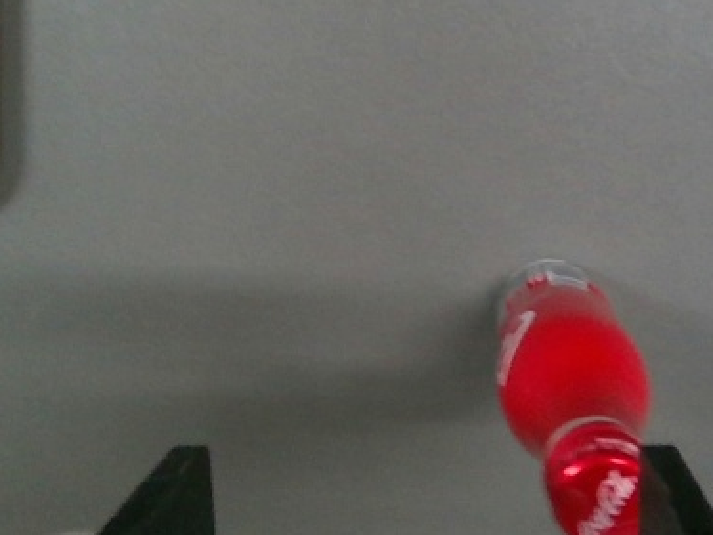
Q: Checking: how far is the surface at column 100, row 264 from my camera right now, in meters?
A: Around 0.387 m.
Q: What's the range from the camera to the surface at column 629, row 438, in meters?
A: Around 0.196 m.
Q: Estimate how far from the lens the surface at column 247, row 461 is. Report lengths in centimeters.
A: Around 39.5 cm.
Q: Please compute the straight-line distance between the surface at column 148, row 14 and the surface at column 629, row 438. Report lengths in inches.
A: Around 11.5 in.
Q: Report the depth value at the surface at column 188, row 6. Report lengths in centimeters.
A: Around 35.6 cm.
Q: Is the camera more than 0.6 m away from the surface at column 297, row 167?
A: No.
